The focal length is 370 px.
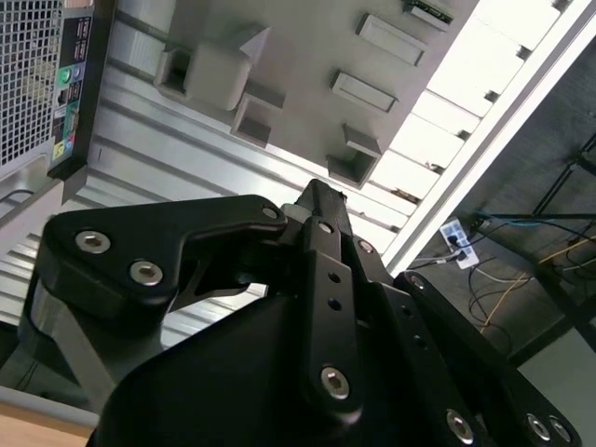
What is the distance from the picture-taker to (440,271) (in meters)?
1.46

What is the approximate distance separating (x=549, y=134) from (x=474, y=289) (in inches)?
25.67

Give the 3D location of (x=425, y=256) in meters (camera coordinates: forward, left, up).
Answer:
(1.433, -0.499, -0.139)

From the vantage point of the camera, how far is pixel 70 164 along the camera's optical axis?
1.128 ft

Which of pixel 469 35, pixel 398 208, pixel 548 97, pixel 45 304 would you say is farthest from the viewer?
pixel 548 97

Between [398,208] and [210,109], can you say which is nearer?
[210,109]

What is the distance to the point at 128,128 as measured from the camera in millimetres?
356

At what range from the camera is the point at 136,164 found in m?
0.38

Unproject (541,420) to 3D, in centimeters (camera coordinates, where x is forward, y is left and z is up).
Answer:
(8.2, -5.5, -4.5)

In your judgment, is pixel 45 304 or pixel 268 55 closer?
pixel 45 304

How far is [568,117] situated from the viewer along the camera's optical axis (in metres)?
1.13

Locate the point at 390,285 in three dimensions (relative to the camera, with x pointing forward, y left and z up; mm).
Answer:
(116, -30, -20)

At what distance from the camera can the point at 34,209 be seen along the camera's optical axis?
29.6 cm

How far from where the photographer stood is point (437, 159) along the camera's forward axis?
0.36 meters

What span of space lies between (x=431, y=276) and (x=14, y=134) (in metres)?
1.46

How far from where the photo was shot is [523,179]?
4.082ft

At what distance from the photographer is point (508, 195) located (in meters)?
1.28

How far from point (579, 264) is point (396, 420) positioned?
65.82 inches

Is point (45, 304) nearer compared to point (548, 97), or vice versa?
point (45, 304)

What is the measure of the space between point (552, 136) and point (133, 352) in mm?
1417

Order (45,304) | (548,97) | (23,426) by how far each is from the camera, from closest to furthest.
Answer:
(45,304)
(23,426)
(548,97)

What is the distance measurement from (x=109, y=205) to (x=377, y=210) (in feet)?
0.96

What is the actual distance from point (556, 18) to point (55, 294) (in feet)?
1.26
